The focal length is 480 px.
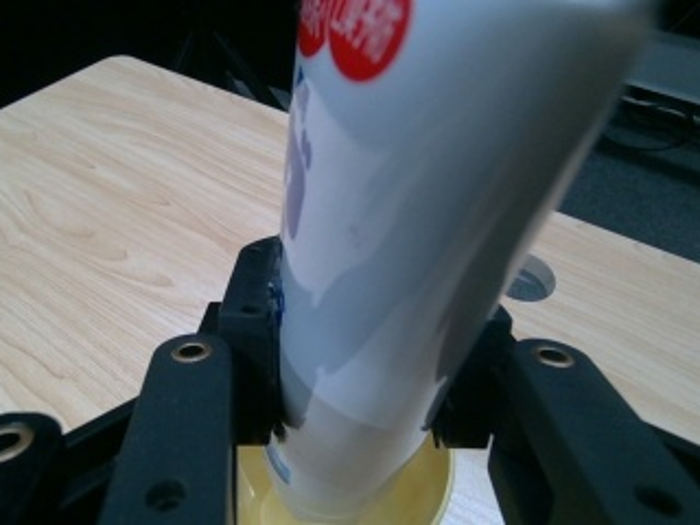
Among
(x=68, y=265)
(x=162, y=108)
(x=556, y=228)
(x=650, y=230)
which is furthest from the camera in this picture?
(x=650, y=230)

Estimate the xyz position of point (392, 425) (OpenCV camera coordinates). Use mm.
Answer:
(6, 25, 75)

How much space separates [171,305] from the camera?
32.8 cm

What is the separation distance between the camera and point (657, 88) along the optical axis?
1.363 m

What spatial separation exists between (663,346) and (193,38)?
4.769ft

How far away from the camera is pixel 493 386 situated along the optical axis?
0.260 feet

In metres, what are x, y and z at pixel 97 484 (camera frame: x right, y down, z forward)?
(-0.033, 0.029, 0.059)

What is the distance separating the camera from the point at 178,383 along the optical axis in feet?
0.206

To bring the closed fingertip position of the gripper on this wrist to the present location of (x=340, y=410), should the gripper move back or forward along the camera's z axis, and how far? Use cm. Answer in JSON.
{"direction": "back", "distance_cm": 4.0}

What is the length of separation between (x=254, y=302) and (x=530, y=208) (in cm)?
4.7

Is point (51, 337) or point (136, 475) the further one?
point (51, 337)

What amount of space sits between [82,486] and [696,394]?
1.143 ft

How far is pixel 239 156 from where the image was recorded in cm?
44.8

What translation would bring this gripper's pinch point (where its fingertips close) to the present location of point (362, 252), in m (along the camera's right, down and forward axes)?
(0.003, -0.008, -0.058)

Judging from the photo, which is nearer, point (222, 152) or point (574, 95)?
point (574, 95)

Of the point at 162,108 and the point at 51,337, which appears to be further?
the point at 162,108

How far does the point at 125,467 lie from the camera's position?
4.9 cm

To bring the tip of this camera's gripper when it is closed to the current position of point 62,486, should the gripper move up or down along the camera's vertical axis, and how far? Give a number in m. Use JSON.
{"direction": "down", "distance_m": 0.022}

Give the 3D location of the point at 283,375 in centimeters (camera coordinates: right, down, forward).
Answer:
(-1.1, 1.9, 7.8)

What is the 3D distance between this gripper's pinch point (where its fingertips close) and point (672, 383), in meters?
0.287

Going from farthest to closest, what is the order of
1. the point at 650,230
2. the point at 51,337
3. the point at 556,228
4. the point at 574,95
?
the point at 650,230 > the point at 556,228 > the point at 51,337 > the point at 574,95

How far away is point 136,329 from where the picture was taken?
0.312 metres

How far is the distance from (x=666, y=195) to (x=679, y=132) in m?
0.382

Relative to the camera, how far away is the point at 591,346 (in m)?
0.323

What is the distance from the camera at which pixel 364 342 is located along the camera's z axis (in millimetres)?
63

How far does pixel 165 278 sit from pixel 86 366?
82mm

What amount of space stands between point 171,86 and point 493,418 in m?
0.559
